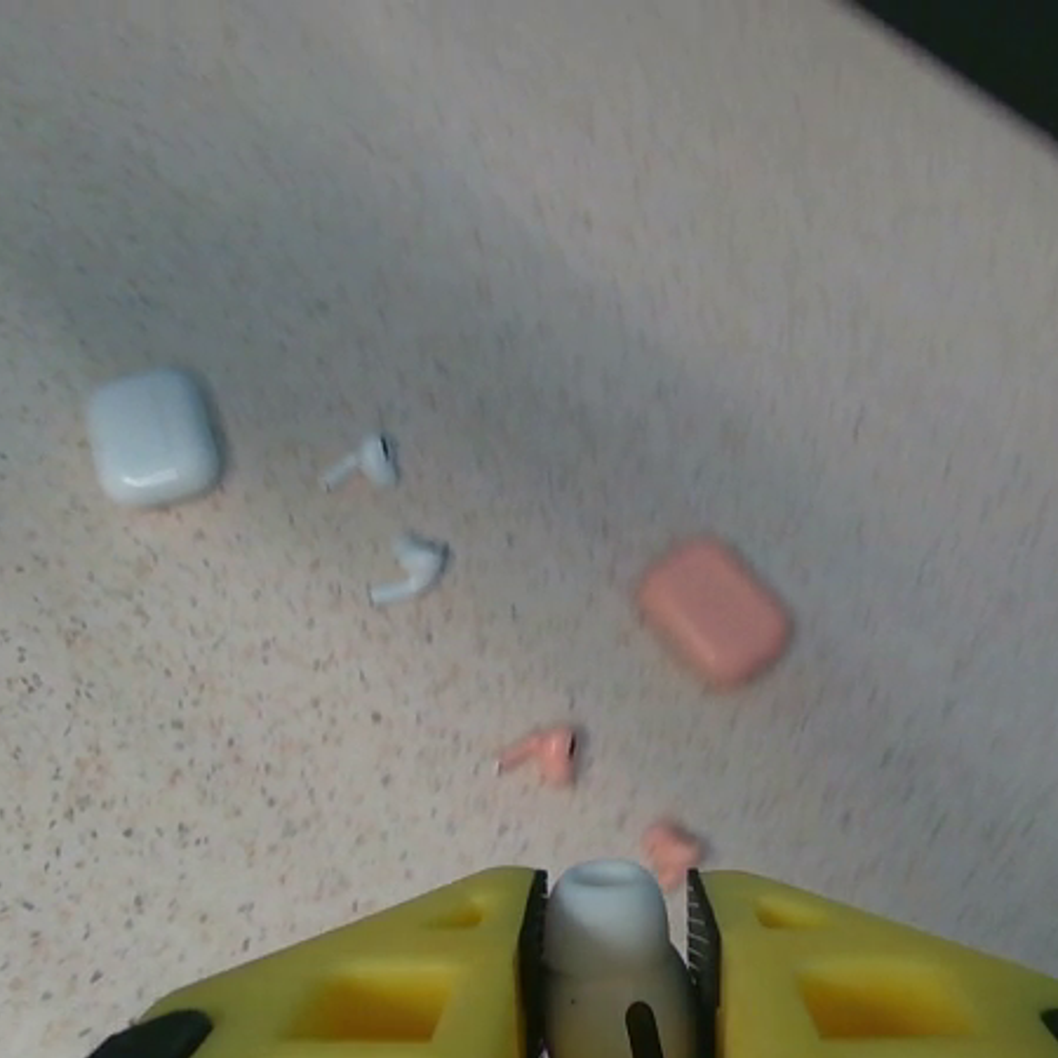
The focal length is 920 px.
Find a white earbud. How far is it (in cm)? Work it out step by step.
Location: (607, 1012)
Edge pixels: (547, 995), (693, 988)
Apparent size = √((693 - 547)² + (995 - 988)²) = 146 px
Real size ≈ 1.3 cm
Depth = focal length · real size / apparent size = 920 · 1.3 / 146 = 8.2 cm
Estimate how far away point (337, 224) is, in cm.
44.2
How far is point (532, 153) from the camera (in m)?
0.482
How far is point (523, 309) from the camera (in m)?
0.436
